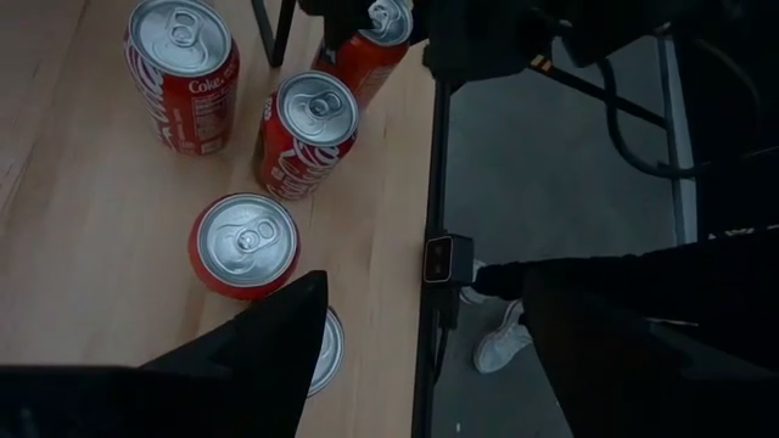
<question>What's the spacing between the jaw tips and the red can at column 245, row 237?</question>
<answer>15.0cm</answer>
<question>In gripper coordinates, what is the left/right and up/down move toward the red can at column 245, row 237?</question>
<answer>left: 9.5cm; down: 3.0cm</answer>
